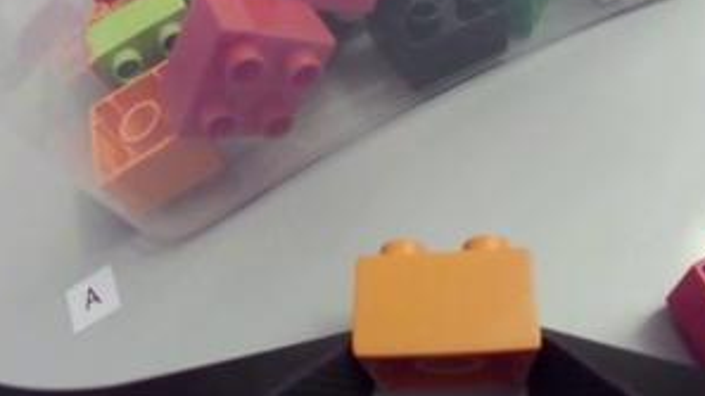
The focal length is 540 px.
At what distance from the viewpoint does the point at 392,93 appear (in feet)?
0.460

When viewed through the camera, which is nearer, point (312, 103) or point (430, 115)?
point (312, 103)

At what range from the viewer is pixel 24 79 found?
8.5 centimetres

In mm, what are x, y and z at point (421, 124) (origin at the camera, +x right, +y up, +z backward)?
(19, 21, -150)

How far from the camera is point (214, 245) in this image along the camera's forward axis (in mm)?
143

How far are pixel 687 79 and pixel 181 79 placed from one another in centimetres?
14.4

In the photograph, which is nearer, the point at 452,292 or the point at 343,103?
the point at 452,292

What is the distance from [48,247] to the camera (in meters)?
0.156

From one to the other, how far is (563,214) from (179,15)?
0.099 metres

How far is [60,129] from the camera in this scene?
9.8 centimetres

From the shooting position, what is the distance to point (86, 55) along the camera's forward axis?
88 millimetres

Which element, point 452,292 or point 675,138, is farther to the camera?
point 675,138

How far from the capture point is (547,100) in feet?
0.479

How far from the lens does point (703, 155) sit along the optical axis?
0.126m

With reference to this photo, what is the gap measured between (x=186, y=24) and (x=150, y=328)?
8.0 centimetres

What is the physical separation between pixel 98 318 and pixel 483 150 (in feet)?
0.386

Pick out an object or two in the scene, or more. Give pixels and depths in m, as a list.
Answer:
- orange brick (452,304): 0.092 m

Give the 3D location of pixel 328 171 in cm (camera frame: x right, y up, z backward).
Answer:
(-0.7, 0.7, -14.8)
